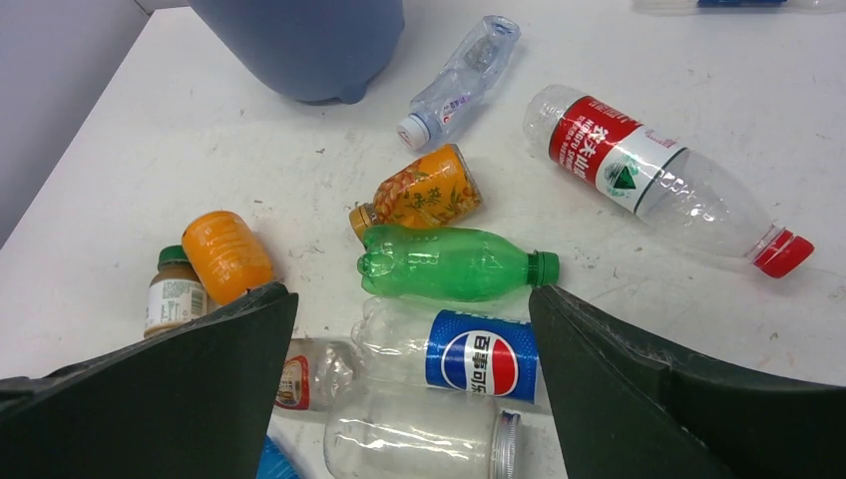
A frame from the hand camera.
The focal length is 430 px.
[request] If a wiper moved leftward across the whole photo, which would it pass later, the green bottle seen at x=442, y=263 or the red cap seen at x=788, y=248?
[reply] the green bottle
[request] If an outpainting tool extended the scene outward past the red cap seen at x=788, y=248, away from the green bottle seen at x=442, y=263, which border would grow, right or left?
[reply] right
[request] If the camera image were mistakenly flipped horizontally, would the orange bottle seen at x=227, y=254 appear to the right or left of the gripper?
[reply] right
